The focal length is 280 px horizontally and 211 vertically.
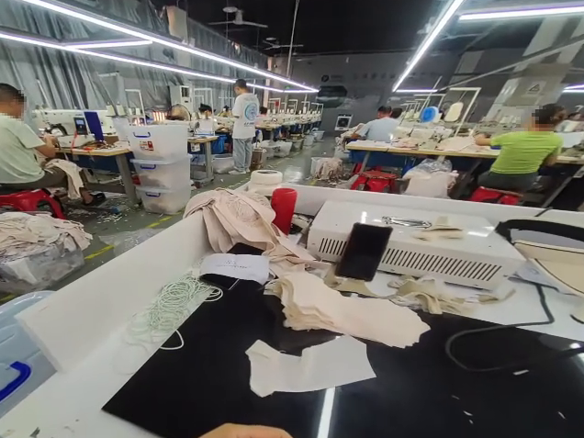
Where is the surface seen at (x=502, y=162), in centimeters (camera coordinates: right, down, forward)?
(177.9, -61.0, 315.1)

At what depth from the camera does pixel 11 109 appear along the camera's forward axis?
1710mm

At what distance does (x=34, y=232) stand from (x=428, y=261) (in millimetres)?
1699

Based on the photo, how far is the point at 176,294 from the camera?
0.476 metres

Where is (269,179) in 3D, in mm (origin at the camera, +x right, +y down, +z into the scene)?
(-70, -143, 847)

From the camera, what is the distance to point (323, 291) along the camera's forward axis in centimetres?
48.8

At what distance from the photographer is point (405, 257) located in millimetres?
671

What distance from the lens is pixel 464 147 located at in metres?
3.576

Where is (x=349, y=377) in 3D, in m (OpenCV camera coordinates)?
(0.078, 0.279, 0.361)

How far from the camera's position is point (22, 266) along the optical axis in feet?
3.729

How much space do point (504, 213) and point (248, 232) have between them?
2.197ft

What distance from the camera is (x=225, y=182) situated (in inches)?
162.99

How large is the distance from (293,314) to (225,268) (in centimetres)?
18.6

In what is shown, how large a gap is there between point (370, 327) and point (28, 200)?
250.1cm

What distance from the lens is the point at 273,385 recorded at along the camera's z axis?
318mm

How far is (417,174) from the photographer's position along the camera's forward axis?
3203 millimetres

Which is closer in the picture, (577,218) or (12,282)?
(577,218)

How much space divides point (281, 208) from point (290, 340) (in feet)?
1.434

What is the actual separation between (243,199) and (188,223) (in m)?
0.155
